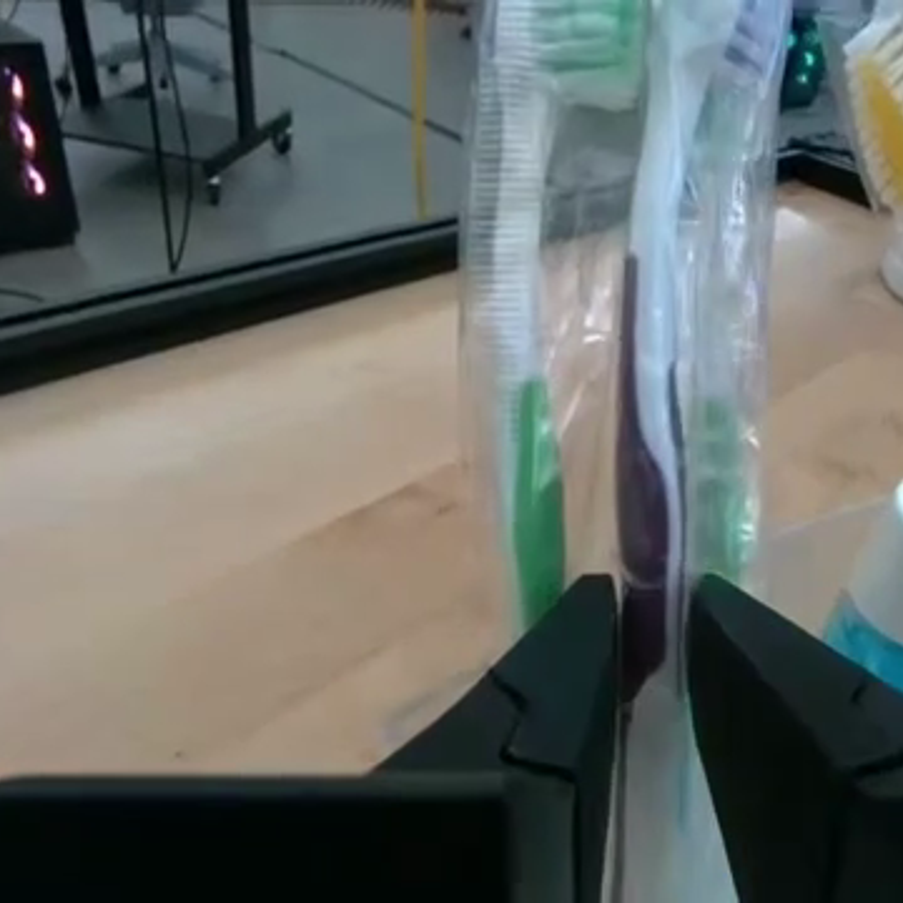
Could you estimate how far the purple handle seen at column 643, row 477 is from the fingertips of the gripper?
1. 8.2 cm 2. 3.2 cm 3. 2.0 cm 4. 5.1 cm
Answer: 3. 2.0 cm
